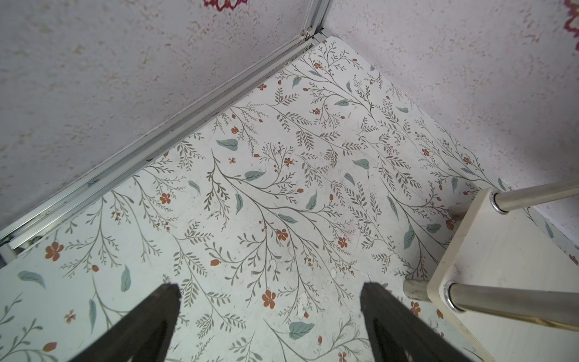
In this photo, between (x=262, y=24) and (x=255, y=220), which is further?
(x=262, y=24)

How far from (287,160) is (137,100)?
0.23 m

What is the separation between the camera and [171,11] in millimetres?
242

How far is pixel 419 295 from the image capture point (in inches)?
10.44

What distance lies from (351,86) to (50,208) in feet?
1.69

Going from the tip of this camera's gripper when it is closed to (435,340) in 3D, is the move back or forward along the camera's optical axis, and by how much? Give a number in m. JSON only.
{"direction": "back", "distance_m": 0.035}

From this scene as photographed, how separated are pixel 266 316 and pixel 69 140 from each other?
0.32 metres

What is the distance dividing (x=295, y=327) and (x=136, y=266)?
0.652 ft

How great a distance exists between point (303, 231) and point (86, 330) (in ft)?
0.84

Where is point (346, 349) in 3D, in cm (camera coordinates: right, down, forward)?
(8.6, 19.4, 24.6)

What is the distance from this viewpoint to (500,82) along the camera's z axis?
1.117 ft

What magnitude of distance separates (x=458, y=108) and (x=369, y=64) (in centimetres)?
19.2

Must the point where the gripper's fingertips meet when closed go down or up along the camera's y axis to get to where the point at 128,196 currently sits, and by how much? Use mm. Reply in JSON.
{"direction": "up", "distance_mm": 30}

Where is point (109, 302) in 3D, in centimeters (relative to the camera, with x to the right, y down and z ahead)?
(-17.8, 12.5, 21.8)

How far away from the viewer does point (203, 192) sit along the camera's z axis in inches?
10.93

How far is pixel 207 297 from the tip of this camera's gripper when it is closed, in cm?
18.1

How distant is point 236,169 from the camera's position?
0.977 ft

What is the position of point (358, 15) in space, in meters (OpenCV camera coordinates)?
(0.171, -0.317, 0.417)

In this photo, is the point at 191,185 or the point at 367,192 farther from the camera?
the point at 367,192

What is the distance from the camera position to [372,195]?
32.6 cm

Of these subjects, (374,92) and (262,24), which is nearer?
(262,24)

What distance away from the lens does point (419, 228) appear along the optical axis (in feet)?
1.05

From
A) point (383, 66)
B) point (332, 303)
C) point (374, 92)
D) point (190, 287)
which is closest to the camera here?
point (190, 287)

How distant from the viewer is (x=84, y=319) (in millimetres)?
210

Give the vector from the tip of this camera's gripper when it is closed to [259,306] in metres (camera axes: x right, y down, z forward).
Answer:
(-0.019, 0.093, 0.149)

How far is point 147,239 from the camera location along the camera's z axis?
0.25 meters

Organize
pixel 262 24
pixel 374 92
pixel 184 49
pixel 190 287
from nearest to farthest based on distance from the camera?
pixel 190 287 < pixel 184 49 < pixel 262 24 < pixel 374 92
